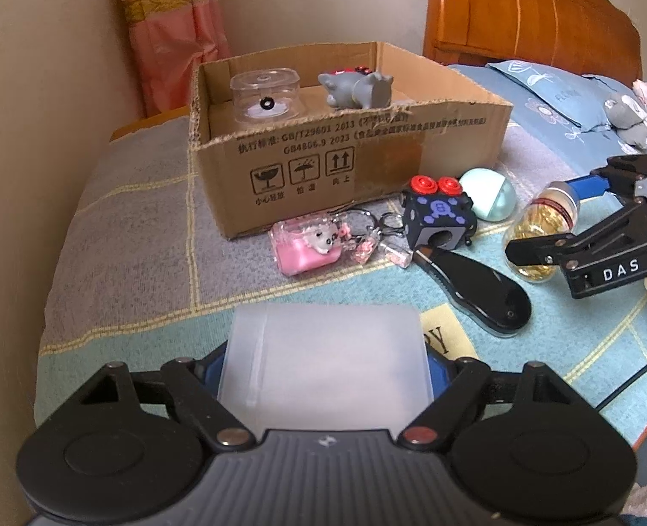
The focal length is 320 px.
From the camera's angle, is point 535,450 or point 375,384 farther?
point 375,384

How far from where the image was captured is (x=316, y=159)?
191 millimetres

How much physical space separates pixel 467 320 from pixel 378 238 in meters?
0.077

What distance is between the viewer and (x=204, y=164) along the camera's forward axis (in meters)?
0.164

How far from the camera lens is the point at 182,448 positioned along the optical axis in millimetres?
52

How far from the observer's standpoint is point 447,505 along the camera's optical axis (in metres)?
0.039

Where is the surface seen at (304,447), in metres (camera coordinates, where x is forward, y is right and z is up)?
(0.056, -0.004, -0.037)

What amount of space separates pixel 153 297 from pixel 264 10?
1005mm

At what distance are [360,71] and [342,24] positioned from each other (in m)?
0.785

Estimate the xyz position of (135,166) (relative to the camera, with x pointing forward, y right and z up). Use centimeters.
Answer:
(28.5, -20.0, 10.3)

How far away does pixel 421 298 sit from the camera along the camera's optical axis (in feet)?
0.615

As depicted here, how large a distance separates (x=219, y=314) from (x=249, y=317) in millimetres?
62

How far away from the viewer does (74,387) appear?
0.473 ft

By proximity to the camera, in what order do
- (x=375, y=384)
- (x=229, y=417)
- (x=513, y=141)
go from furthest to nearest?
(x=513, y=141) > (x=375, y=384) > (x=229, y=417)

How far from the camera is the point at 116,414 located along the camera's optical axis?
0.058 m

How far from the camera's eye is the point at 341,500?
1.67 inches

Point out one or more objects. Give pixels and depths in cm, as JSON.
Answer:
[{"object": "bed", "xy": [130, 237], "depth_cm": 22.1}, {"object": "frosted white box", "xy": [326, 365], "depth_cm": 11.4}]

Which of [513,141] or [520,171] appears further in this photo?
[513,141]
